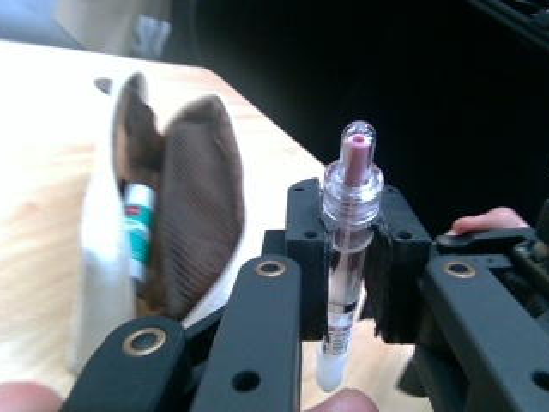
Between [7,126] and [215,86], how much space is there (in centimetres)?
35.5

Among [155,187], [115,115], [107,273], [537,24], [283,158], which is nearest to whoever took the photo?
[107,273]

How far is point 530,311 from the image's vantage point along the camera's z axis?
0.180 meters

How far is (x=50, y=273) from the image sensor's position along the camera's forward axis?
0.248 meters

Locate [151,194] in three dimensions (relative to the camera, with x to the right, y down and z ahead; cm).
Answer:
(-9.7, -0.9, 30.5)

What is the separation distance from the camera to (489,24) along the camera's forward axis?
93.7 centimetres

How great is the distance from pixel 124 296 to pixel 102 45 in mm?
2081

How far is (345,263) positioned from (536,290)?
0.497 feet

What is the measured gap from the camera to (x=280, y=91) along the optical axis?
1.279 metres

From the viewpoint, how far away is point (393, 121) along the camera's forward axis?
44.18 inches

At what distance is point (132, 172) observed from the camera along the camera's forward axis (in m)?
0.331

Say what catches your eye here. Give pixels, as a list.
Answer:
- clear pen (350, 258)

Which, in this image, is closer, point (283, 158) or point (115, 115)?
point (115, 115)

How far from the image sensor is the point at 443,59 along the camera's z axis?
39.66 inches

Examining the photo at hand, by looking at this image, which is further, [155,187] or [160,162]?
[160,162]

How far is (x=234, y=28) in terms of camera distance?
1.310 metres

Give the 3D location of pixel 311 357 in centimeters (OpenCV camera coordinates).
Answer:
(3.0, 12.0, 29.3)

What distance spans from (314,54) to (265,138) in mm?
733
